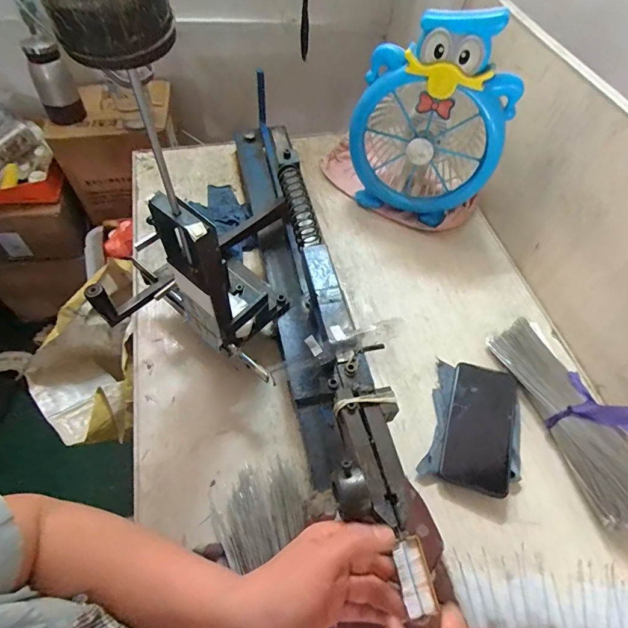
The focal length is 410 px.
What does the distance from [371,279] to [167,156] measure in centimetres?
47.7

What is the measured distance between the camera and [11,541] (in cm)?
26.3

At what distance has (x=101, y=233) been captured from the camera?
1063 mm

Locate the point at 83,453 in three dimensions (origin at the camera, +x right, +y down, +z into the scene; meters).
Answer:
(-0.346, 0.210, 0.613)

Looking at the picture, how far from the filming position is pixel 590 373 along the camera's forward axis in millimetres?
568

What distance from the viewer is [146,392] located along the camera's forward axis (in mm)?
531

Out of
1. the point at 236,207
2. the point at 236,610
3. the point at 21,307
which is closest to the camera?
the point at 236,610

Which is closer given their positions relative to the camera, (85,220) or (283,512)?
(283,512)

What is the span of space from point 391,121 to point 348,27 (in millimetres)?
430

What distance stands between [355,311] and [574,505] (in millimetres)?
358

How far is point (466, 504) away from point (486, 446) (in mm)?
72

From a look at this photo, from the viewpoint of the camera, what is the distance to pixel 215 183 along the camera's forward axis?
74.5 cm

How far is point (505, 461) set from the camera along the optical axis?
1.603 feet

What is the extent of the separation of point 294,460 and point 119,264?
1.434ft

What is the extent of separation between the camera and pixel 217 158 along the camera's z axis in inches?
31.32

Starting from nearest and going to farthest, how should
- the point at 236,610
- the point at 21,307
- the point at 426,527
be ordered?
the point at 236,610 → the point at 426,527 → the point at 21,307

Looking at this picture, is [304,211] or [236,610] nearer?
[236,610]

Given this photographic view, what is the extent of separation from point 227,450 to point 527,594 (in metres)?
0.350

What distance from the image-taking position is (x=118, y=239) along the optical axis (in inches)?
39.48

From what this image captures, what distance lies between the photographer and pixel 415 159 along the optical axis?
62.4cm

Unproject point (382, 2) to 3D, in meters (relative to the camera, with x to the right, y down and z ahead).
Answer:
(0.160, -0.728, 0.950)

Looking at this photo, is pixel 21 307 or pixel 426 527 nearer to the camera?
pixel 426 527

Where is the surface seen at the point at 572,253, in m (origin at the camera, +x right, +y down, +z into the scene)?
(0.365, -0.085, 0.577)
